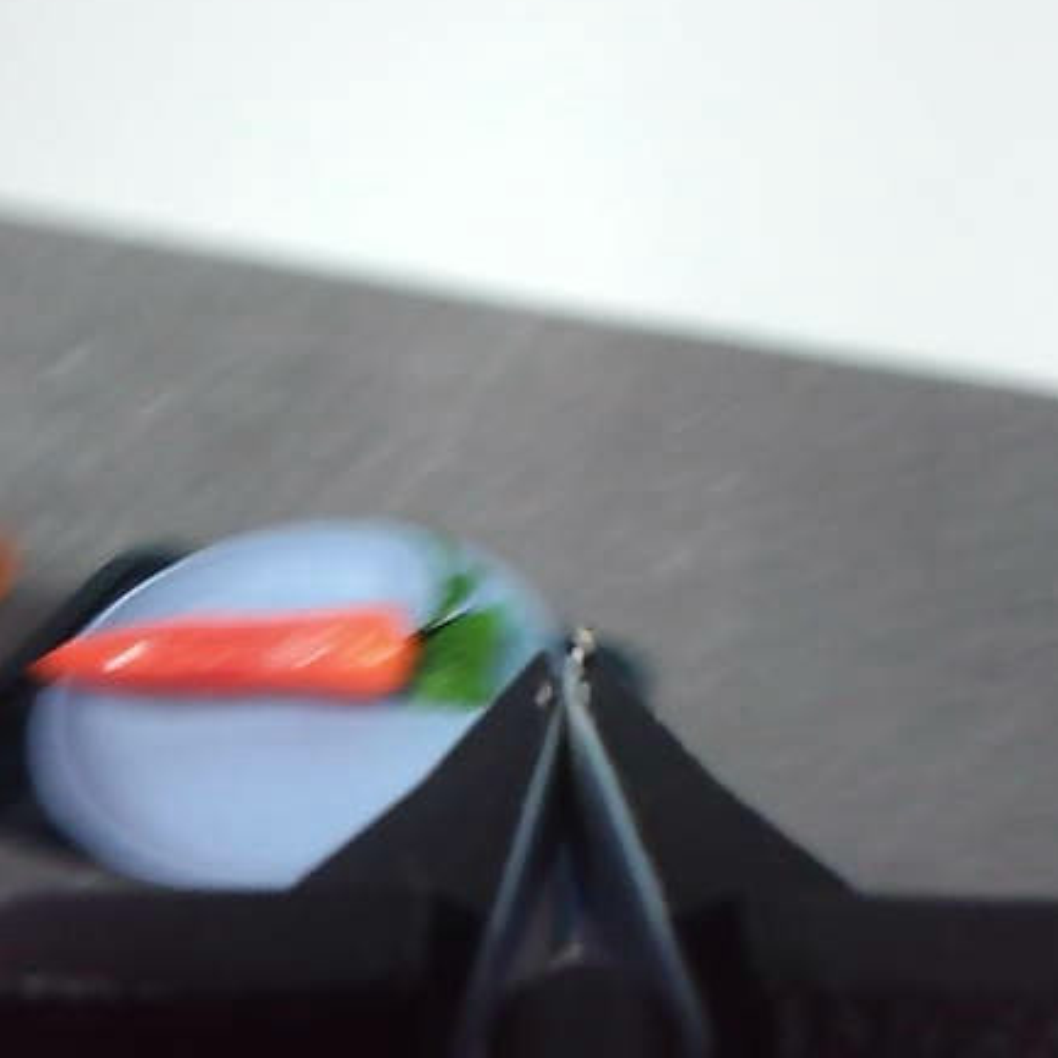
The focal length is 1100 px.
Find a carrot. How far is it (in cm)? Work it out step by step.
Pixel: (240, 656)
Edge pixels: (50, 654), (419, 654)
Size in pixels = 419 - 50 = 369 px
Real size: about 14.1 cm
Distance from the camera = focal length * real size / size in pixels = 1100 * 14.1 / 369 = 42.0 cm
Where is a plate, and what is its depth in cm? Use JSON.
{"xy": [206, 792], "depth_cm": 42.3}
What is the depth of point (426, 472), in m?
0.632
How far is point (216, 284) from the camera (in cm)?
81.2
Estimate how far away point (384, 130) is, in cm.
79.3
